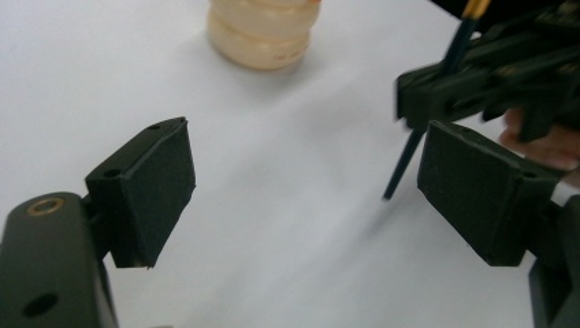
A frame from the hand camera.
The depth of the point at (322, 14) is 37.1 cm.
The distance between the lens and the point at (70, 120) is 21.4 cm.
Measured in 3D, the distance from the point at (415, 18) to the point at (411, 127) is 35.9 cm.
Along the camera's viewing axis, the point at (126, 310) is 16.1 cm out.
The range from the camera to the point at (411, 127) is 15.1 cm.
The vector from the point at (137, 297) to the point at (382, 208) has a length of 17.9 cm.
The point at (322, 14) lies at a distance from the point at (70, 120) of about 29.9 cm.
In the comparison between the point at (415, 18) and the point at (382, 208), the closer to the camera is the point at (382, 208).
